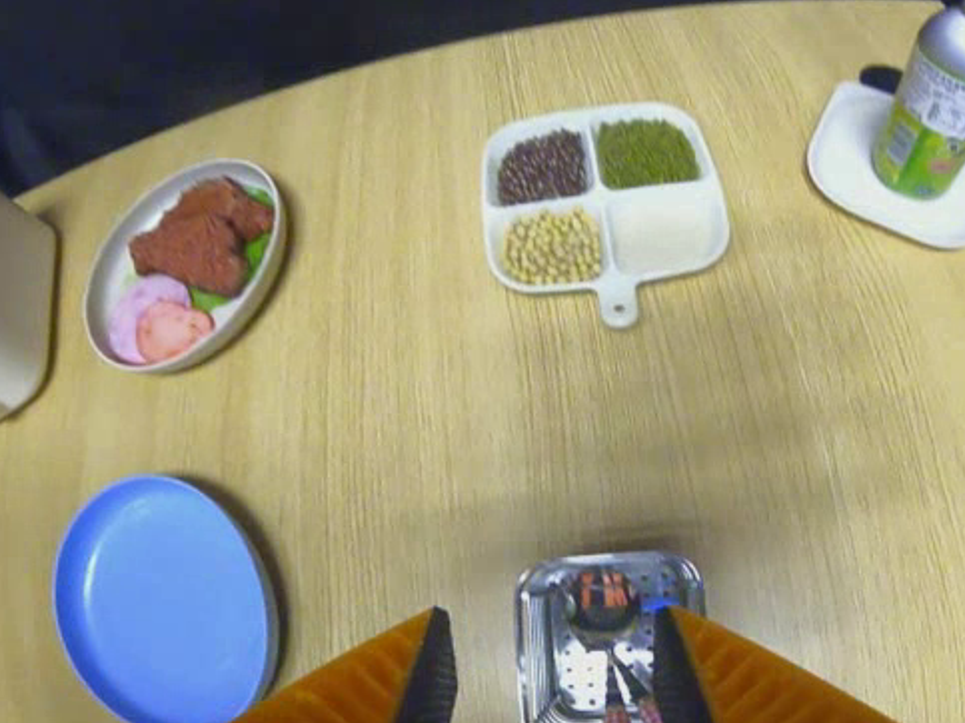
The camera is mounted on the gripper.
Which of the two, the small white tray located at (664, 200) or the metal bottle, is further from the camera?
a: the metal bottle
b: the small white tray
b
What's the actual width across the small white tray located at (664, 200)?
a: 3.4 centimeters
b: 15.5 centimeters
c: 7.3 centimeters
b
